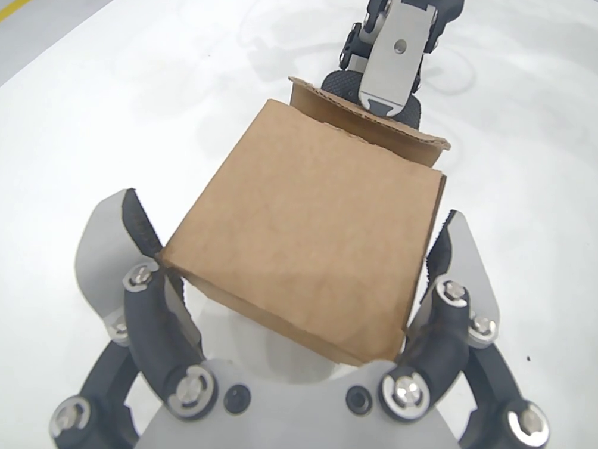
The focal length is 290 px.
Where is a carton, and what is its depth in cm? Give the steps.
Position in the image: (320, 176)
Opposite edges: (221, 164), (422, 267)
Size in the image = √((422 - 221)² + (267 - 164)²) = 226 px
Real size ≈ 8.5 cm
Distance from the camera = focal length × real size / size in the image = 290 × 8.5 / 226 = 10.9 cm
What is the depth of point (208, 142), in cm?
20.9
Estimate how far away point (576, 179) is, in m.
0.229
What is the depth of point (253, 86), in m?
0.239
